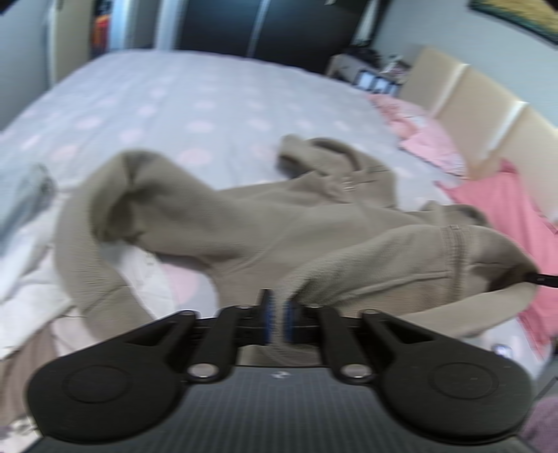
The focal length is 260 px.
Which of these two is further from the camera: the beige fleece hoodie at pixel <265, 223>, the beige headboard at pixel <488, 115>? The beige headboard.
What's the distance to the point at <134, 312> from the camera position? Approximately 215 mm.
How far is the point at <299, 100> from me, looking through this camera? Approximately 963 mm.
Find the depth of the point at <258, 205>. Approximately 418 mm.
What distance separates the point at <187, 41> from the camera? Approximately 1795 mm.
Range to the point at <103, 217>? Approximately 256 mm.
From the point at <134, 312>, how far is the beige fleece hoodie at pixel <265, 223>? Approximately 241 mm.
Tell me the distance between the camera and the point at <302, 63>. Approximately 2068 mm.
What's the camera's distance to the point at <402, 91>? Approximately 1518 mm.
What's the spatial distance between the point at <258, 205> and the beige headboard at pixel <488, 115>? Approximately 1286 mm.
